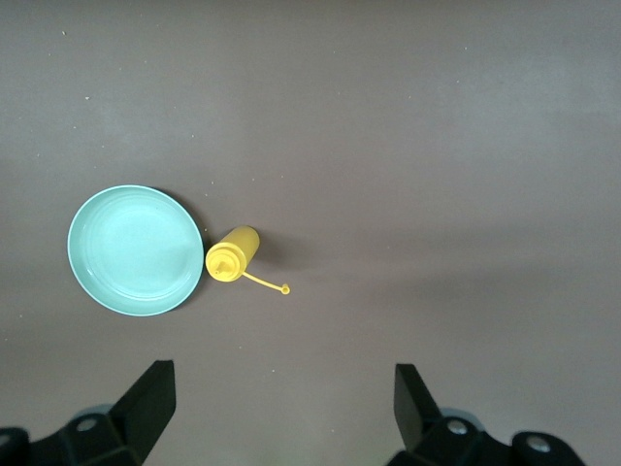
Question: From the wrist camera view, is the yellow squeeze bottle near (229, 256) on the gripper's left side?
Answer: Yes

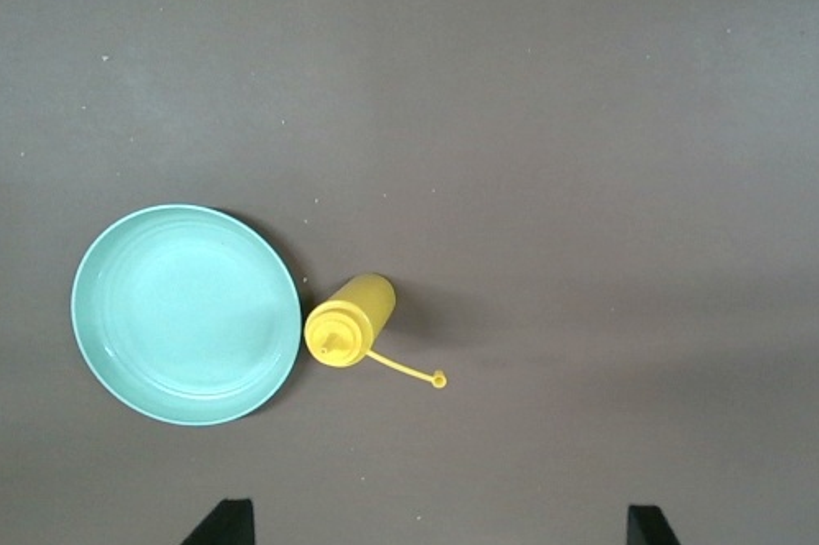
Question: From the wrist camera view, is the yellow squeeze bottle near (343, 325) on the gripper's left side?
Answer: Yes

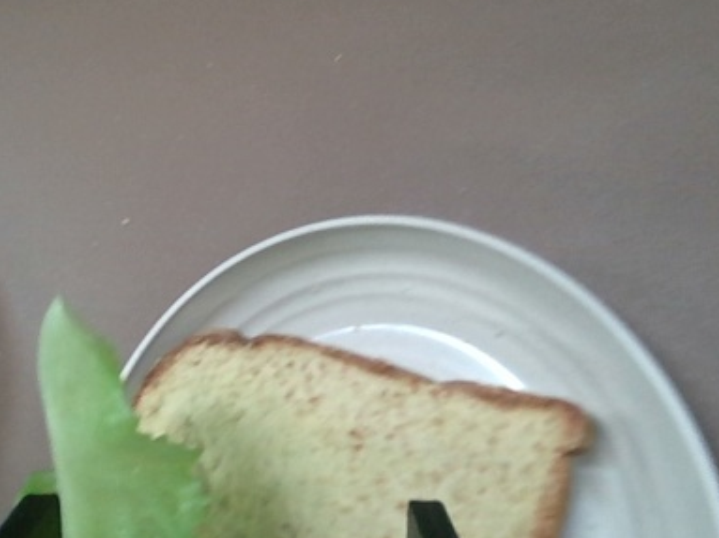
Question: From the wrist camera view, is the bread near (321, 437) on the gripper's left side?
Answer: No

